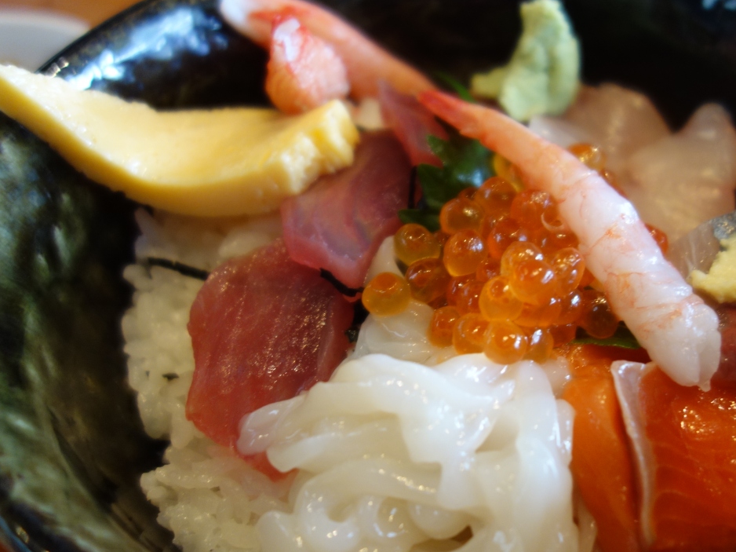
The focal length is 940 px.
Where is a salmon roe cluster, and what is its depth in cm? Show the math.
Pixel: (497, 271)
Endpoints: (365, 289), (663, 246)
Span in pixels = sqrt((663 - 365)^2 + (289 - 246)^2) = 301 px
Real span: about 4.9 cm
Distance = focal length * real span / span in pixels = 940 * 4.9 / 301 = 15.3 cm
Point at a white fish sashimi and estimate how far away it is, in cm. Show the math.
Pixel: (686, 173)
Endpoints: (641, 217), (734, 127)
Span in pixels = sqrt((734 - 641)^2 + (217 - 127)^2) = 129 px
Real span: about 2.5 cm
Distance = focal length * real span / span in pixels = 940 * 2.5 / 129 = 18.2 cm
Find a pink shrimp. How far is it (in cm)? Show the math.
Pixel: (605, 243)
Endpoints: (436, 91), (715, 370)
Span in pixels = sqrt((715 - 436)^2 + (370 - 91)^2) = 395 px
Real span: about 6.3 cm
Distance = focal length * real span / span in pixels = 940 * 6.3 / 395 = 15.0 cm
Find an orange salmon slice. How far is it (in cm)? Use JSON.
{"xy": [701, 465], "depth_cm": 13.7}
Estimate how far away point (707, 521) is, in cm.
13.5
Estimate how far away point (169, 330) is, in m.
0.17
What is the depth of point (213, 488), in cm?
15.3
